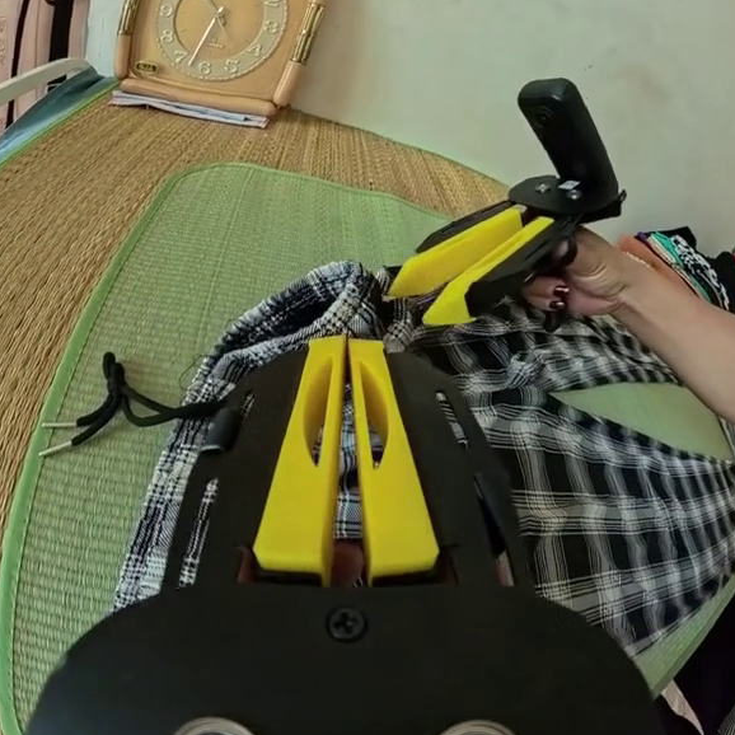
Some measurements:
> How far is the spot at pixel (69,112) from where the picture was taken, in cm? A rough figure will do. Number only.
46
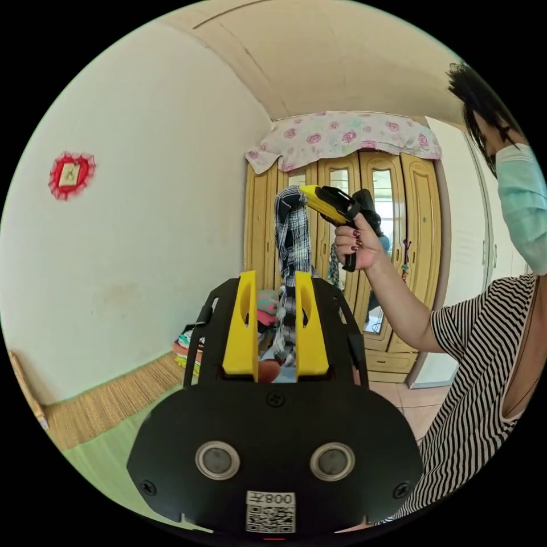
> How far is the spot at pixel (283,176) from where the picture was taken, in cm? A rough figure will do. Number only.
197
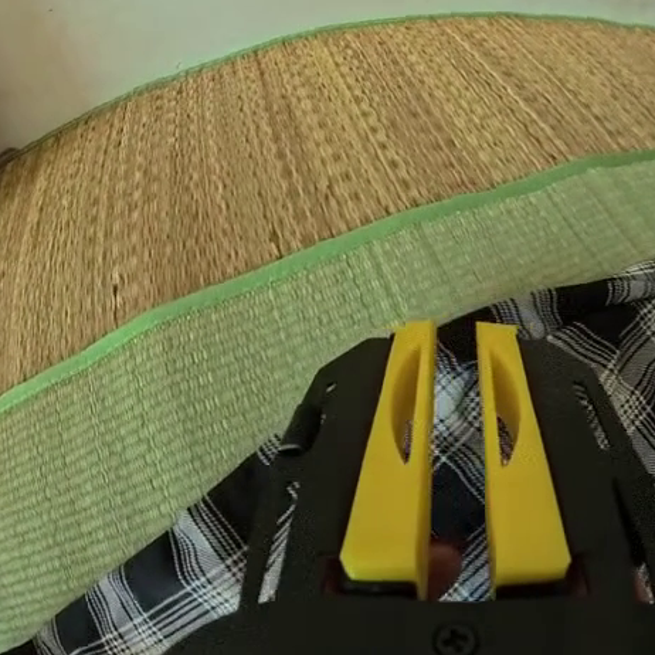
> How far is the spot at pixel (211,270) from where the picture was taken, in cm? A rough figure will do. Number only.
30
